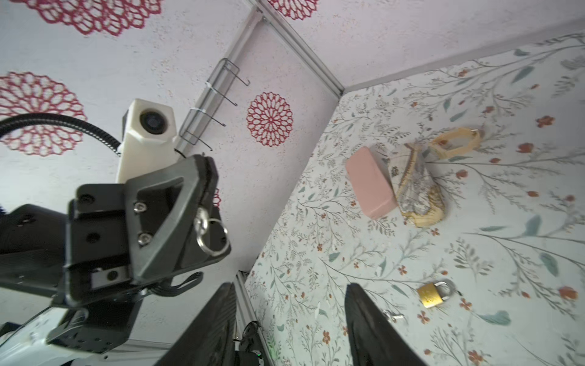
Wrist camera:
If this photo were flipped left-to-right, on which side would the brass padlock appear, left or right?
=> Left
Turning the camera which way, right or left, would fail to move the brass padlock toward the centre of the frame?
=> Left
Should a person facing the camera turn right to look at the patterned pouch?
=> No
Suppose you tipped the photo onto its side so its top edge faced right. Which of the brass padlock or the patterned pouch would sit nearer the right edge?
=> The patterned pouch
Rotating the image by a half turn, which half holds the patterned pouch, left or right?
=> Left
